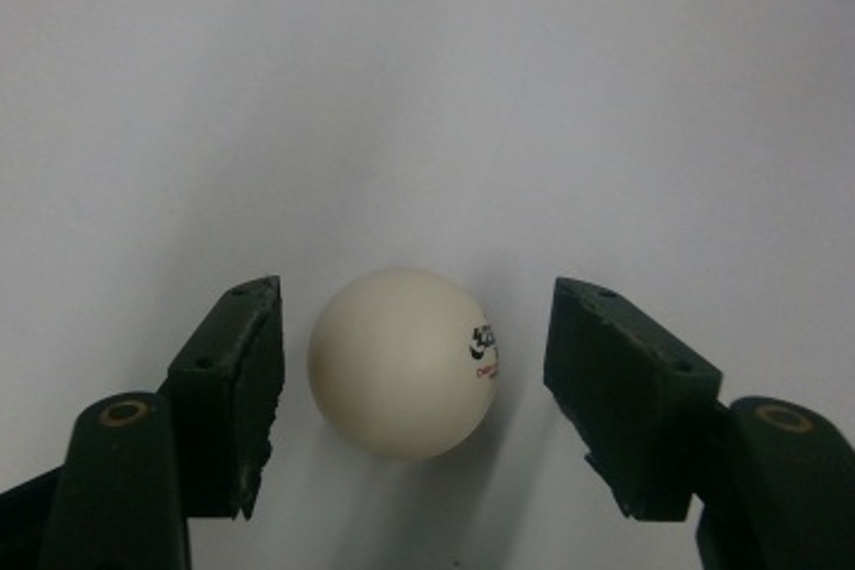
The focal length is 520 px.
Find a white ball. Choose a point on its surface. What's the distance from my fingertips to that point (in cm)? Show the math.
Where the fingertips would meet: at (415, 317), depth: about 11.4 cm
White ball: at (401, 348), depth: about 9.9 cm
Forward = object depth - fingertip depth = 9.9 - 11.4 = -1.5 cm
Right of the fingertips: about -0.4 cm
Down from the fingertips: about 0.5 cm
Distance = sqrt(forward^2 + right^2 + down^2) = sqrt((-1.5)^2 + (-0.4)^2 + 0.5^2) = 1.6 cm
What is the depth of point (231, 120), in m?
0.16
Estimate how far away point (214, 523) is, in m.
0.14
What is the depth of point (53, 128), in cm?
17.4
